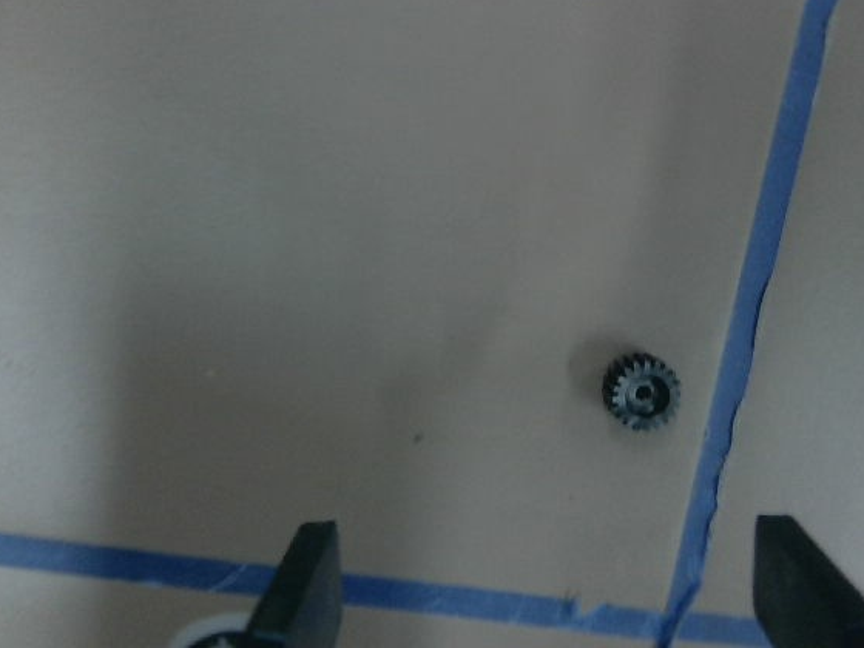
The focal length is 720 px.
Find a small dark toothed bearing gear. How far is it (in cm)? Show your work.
Location: (642, 389)
Edge pixels: (612, 362), (669, 419)
Span in pixels = sqrt((669 - 612)^2 + (419 - 362)^2) = 81 px
True span ≈ 2.5 cm
Distance from the camera = focal length * true span / span in pixels = 720 * 2.5 / 81 = 22.2 cm
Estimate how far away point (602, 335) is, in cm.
21.8
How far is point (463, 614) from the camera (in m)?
0.223
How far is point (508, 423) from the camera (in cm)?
21.8
